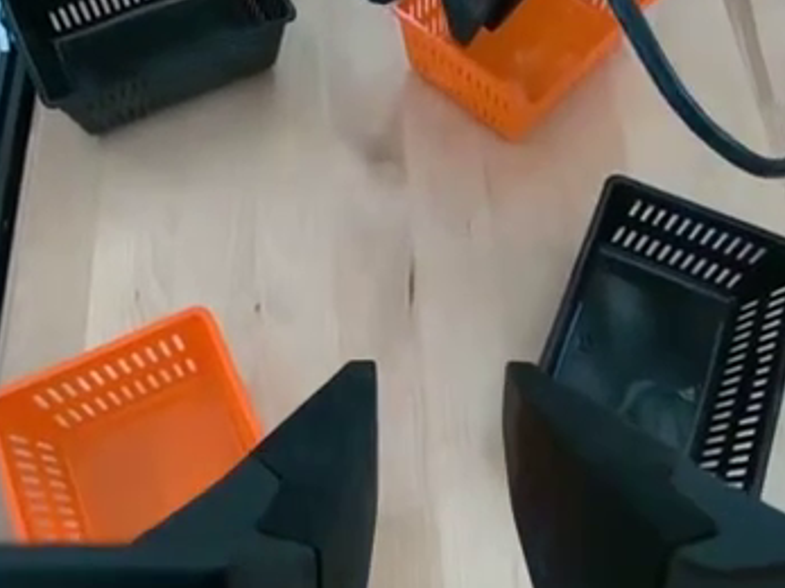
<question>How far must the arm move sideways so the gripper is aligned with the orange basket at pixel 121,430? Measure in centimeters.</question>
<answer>Left: 13.6 centimetres</answer>
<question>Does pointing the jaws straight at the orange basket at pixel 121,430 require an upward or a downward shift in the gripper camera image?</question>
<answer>Down</answer>
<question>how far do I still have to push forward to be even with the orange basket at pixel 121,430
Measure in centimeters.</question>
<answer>About 23.6 centimetres</answer>
